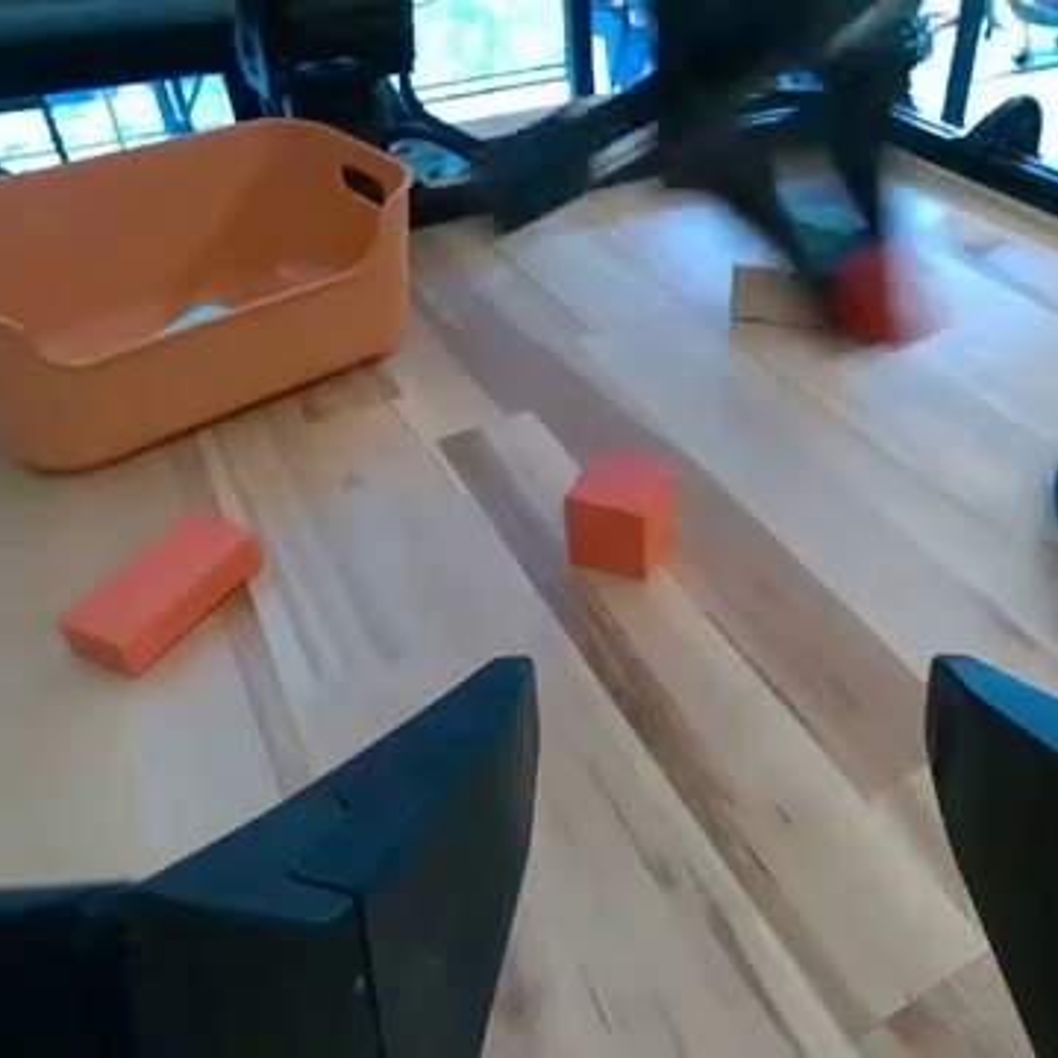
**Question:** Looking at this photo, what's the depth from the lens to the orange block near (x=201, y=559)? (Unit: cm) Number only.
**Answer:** 32.4

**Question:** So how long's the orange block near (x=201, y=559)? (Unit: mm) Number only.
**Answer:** 63

